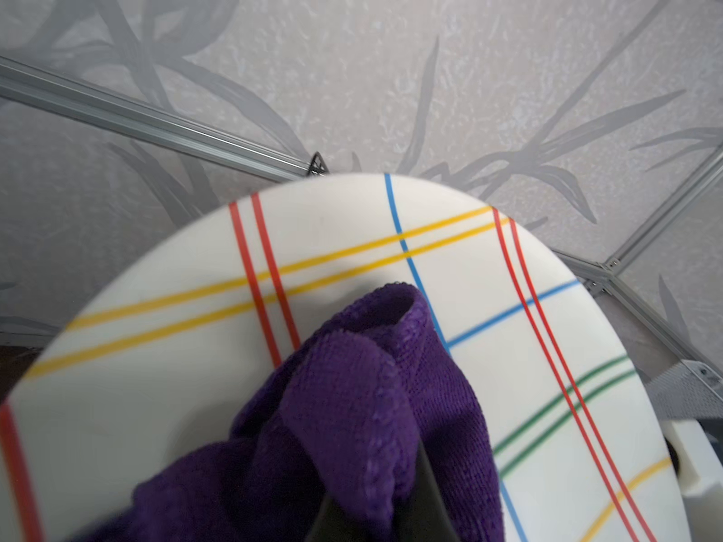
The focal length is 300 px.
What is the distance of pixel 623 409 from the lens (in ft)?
0.453

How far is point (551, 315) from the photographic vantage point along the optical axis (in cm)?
14.3

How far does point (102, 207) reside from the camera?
1.404 ft

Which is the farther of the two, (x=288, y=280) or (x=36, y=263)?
(x=36, y=263)

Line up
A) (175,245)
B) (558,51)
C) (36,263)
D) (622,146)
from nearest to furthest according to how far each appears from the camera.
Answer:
(175,245)
(558,51)
(36,263)
(622,146)

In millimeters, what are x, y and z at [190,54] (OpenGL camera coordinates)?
(-185, 222, -344)

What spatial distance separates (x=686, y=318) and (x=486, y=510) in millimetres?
827

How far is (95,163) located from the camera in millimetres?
393

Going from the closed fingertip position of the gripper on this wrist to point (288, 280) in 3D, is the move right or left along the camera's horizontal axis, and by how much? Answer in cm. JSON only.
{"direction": "left", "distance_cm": 3.3}

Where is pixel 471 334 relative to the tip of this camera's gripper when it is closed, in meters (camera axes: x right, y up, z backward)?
(0.042, 0.024, -0.036)

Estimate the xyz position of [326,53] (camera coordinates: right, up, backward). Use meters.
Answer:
(-0.040, 0.244, -0.365)

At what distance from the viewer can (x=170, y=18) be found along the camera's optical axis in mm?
324

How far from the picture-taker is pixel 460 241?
142 millimetres

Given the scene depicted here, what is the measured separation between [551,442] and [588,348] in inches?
1.92

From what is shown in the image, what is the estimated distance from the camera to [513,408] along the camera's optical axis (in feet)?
0.413

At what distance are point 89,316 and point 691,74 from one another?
78.0cm

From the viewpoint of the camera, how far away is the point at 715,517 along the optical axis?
0.126 meters

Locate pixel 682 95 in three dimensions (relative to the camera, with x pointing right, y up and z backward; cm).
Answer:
(54.4, 28.0, -47.5)

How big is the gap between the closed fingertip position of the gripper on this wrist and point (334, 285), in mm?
53

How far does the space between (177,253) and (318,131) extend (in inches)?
14.12

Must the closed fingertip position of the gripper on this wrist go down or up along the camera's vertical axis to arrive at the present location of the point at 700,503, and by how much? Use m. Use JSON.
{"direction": "down", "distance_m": 0.052}

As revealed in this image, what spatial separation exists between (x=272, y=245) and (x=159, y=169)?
1.281ft

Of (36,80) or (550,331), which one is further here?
(36,80)

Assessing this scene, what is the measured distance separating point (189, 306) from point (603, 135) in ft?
2.170

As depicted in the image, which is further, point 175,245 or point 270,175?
point 270,175

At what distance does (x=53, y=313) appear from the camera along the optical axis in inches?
20.12

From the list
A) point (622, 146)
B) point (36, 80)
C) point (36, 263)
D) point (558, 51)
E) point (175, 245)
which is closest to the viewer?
point (175, 245)
